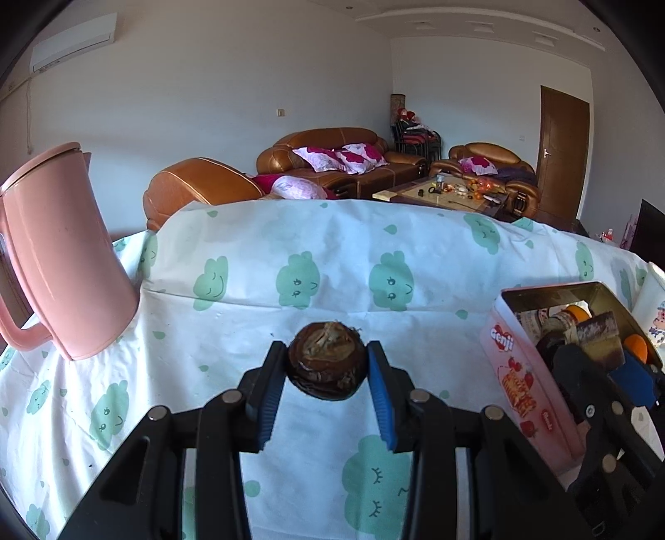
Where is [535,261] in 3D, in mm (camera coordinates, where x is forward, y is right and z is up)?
(215, 240, 25)

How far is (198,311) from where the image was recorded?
0.758 ft

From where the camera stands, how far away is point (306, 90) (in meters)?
2.357

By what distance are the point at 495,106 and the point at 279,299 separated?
4483 millimetres

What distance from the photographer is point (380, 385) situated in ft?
0.288

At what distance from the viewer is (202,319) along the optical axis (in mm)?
223

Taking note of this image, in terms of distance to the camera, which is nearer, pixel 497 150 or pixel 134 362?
pixel 134 362

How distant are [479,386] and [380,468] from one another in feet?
0.312

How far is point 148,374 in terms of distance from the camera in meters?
0.156

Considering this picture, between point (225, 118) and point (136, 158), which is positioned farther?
point (225, 118)

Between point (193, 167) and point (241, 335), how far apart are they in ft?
3.857

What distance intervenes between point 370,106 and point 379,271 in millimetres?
4066

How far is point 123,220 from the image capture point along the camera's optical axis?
5.186 feet

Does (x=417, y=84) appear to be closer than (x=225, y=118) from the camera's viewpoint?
No

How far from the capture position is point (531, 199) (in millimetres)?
2211

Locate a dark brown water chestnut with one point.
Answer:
[327, 366]

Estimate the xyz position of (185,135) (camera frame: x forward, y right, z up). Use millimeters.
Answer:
(1696, -1226, 1300)

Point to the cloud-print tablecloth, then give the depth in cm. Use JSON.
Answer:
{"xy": [333, 266], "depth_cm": 25.7}

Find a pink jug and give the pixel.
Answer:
(62, 258)

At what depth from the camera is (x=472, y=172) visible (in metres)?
2.688
